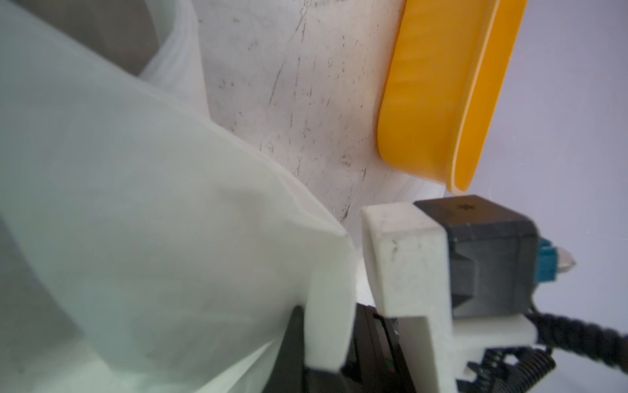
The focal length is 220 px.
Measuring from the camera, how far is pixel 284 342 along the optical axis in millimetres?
74

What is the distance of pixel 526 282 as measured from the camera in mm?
65

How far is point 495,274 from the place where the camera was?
0.064m

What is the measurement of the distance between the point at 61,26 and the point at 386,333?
0.566 feet

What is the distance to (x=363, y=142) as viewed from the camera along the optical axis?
18.6 centimetres

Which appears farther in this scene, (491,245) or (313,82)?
(313,82)

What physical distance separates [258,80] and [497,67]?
0.302 m

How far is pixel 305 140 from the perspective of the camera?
134 mm

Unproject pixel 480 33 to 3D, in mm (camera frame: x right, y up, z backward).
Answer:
(106, 92, -135)

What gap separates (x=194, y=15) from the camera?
78 millimetres

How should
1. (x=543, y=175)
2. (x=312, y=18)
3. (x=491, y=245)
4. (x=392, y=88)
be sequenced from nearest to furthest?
(x=491, y=245), (x=312, y=18), (x=392, y=88), (x=543, y=175)

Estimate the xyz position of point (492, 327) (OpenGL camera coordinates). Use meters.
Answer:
(0.056, -0.038, -0.067)

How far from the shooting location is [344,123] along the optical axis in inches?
6.30

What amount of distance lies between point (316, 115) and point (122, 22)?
0.305ft

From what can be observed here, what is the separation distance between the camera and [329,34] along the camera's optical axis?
129 millimetres

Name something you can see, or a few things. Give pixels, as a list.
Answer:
- paper napkin (152,204)

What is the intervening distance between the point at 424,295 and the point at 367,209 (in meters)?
0.034

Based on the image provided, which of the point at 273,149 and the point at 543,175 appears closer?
the point at 273,149
